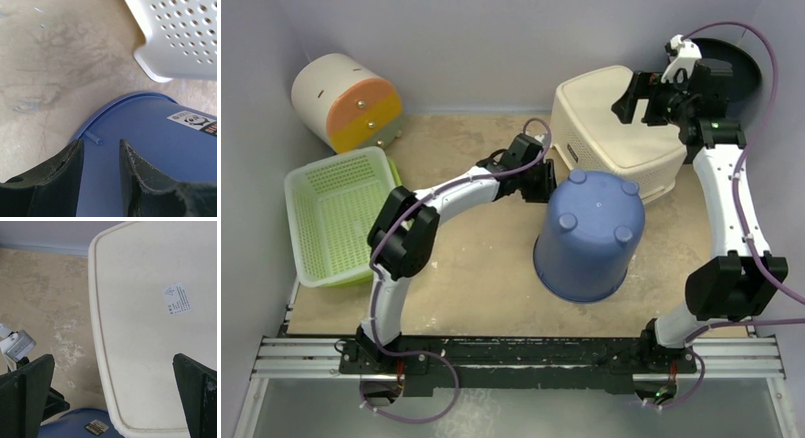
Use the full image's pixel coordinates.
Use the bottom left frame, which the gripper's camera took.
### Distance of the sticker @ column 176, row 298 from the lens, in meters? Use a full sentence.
The z-distance from the camera to the sticker @ column 176, row 298 is 0.284 m.

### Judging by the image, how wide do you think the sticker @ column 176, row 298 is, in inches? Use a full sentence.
The sticker @ column 176, row 298 measures 1.2 in across.

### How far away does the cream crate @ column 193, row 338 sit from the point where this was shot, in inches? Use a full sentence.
The estimated depth of the cream crate @ column 193, row 338 from the camera is 10.4 in.

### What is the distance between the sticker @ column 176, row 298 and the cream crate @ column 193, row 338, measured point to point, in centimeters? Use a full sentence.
The segment joining the sticker @ column 176, row 298 and the cream crate @ column 193, row 338 has a length of 6.1 cm.

